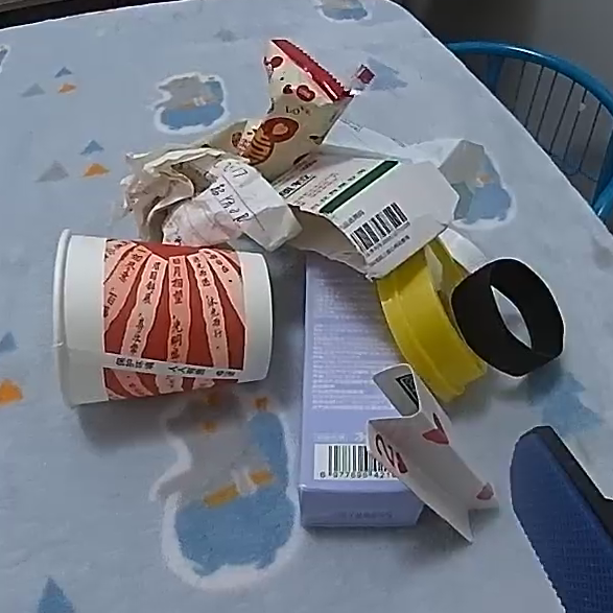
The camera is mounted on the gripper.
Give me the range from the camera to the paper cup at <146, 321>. about 0.227 m
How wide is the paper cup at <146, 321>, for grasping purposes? about 0.056 m
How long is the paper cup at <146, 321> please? about 0.080 m
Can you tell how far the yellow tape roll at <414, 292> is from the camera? about 0.225 m
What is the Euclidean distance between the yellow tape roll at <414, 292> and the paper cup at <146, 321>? about 0.096 m
